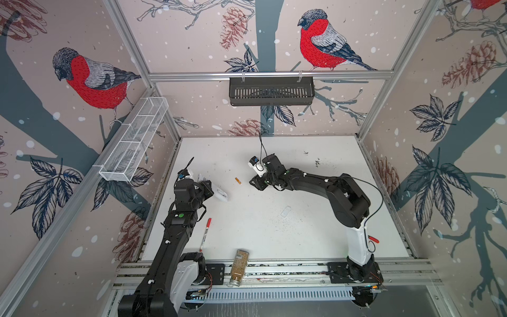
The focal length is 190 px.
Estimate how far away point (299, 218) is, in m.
0.90
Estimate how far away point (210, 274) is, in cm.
74.1
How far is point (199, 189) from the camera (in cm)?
73.8
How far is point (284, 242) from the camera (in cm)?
83.9
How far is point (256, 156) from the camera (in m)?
0.87
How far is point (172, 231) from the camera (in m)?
0.54
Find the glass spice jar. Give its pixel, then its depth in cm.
(239, 265), 72.8 cm
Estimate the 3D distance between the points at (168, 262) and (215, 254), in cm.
38.4
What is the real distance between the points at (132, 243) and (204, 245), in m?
0.33
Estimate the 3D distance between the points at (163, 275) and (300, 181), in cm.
46.1
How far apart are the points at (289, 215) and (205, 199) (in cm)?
40.2
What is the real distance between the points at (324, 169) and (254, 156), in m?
0.46
